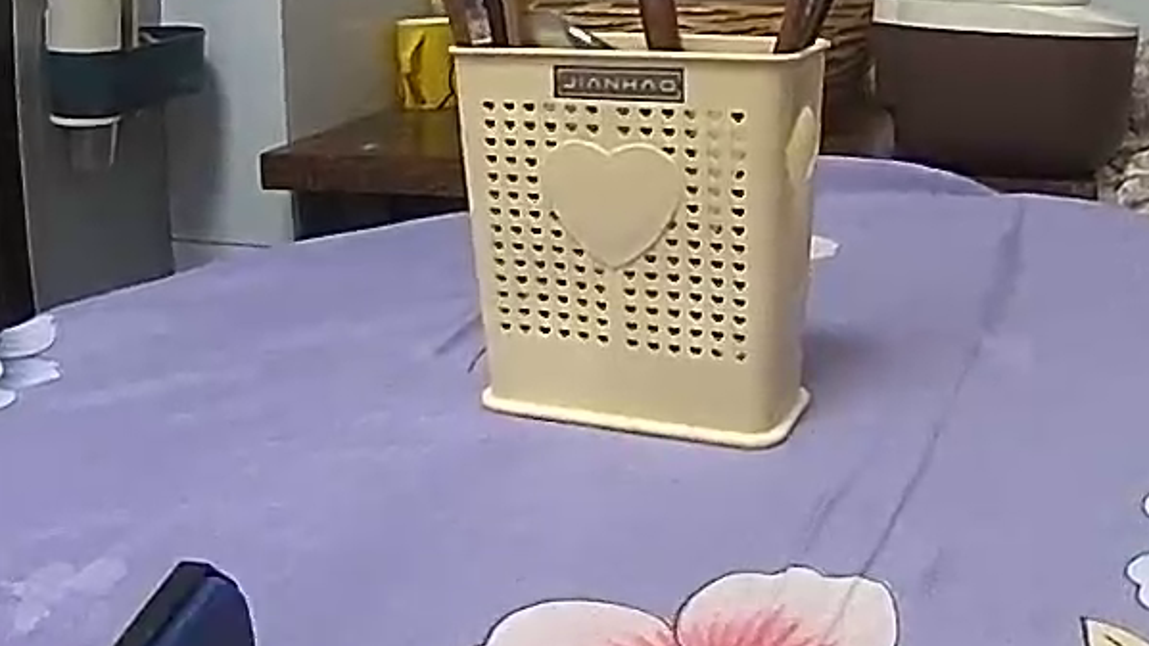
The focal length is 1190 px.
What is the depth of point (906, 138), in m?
1.01
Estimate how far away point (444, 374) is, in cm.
52.3
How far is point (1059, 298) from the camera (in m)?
0.63
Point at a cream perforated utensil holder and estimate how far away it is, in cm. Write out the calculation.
Pixel: (633, 188)
Endpoints: (470, 226), (808, 245)
Size in the image = sqrt((808 - 470)**2 + (245 - 226)**2) = 339 px
True size ~ 13.6 cm
Depth = focal length * true size / size in the image = 1190 * 13.6 / 339 = 47.7 cm
